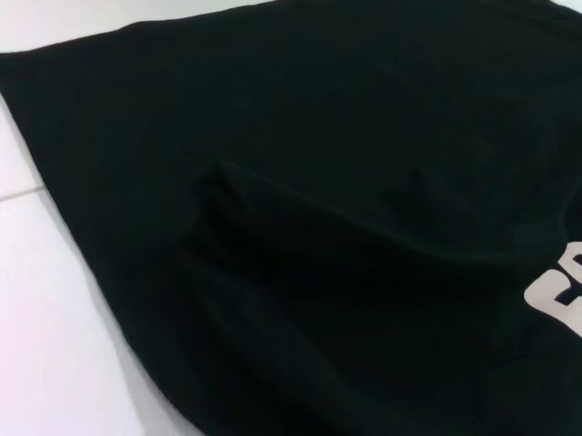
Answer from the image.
The depth of pixel (72, 216) is 29.4 cm.
The distance of pixel (20, 184) from pixel (235, 19) is about 24.6 cm.
Straight-line distance, pixel (412, 383) to pixel (127, 361): 12.3 cm.
